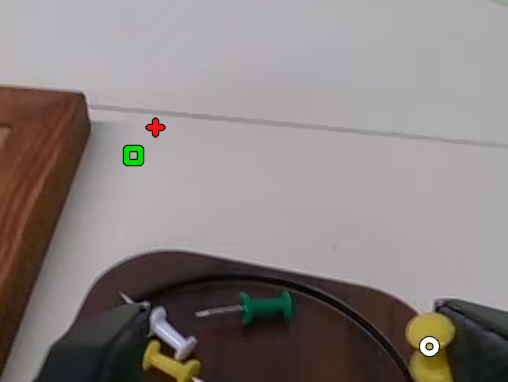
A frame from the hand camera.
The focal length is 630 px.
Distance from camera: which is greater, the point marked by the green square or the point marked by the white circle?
point marked by the green square
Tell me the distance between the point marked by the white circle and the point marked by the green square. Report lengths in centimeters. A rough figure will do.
13
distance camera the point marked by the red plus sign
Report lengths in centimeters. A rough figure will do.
22
